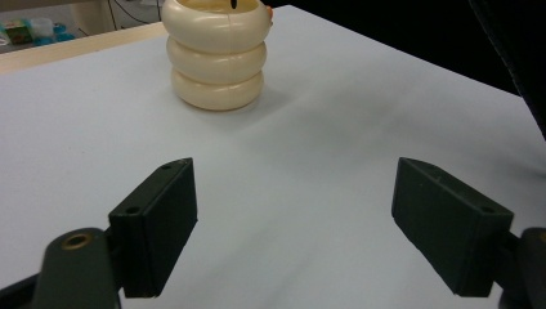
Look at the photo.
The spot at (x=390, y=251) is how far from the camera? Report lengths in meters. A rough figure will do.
Roughly 0.21 m
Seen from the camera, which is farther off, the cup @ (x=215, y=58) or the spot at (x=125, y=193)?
The cup @ (x=215, y=58)
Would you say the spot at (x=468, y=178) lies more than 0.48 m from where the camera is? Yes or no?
No
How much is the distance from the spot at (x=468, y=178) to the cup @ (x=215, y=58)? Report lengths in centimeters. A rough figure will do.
Roughly 27 cm
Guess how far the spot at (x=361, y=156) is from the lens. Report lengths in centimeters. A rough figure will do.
Roughly 28 cm
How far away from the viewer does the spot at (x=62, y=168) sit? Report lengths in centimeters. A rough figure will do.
Roughly 22 cm
